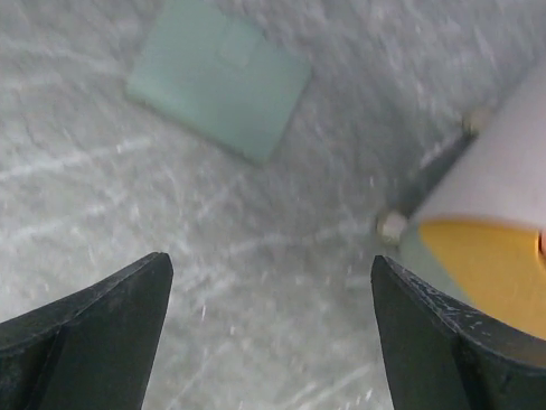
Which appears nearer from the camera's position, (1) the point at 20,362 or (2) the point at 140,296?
(1) the point at 20,362

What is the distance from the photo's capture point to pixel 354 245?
356mm

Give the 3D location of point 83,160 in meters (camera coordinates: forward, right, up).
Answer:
(0.287, -0.123, 0.029)

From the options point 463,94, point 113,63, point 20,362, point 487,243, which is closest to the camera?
point 20,362

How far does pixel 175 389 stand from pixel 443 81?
332 mm

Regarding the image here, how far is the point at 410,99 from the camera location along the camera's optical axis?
368 mm

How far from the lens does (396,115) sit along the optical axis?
0.365 meters

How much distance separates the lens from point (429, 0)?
1.217 ft

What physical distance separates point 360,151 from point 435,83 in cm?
9.6

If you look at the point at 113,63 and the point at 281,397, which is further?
the point at 281,397

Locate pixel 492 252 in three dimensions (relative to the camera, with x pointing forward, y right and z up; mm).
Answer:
(212, 109, -24)

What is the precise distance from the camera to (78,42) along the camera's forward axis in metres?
0.284

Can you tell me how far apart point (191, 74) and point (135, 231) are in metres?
0.115

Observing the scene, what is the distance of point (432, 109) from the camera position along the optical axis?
0.376 meters

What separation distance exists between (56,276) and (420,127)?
0.302 metres

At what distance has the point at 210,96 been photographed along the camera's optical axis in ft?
1.025

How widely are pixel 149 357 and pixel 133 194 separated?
0.605 feet

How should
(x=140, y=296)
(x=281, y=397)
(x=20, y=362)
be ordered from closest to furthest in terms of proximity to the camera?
(x=20, y=362) < (x=140, y=296) < (x=281, y=397)

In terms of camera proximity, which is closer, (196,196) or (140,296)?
(140,296)

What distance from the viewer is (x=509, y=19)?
0.402 meters

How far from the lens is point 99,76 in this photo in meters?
0.289

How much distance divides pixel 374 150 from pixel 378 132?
15mm

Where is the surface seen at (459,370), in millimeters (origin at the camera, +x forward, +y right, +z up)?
(79, 35, -31)
